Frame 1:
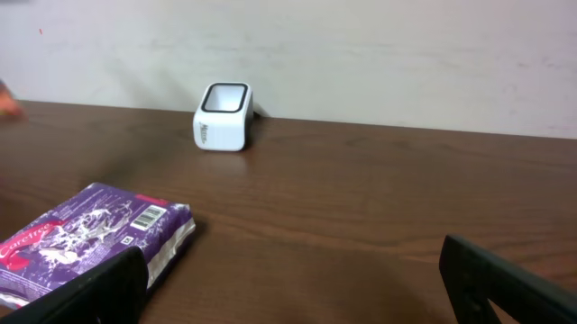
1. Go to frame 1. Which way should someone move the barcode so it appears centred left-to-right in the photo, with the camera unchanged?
right
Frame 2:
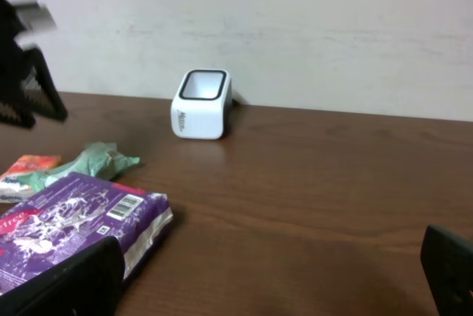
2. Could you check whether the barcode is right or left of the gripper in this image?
left
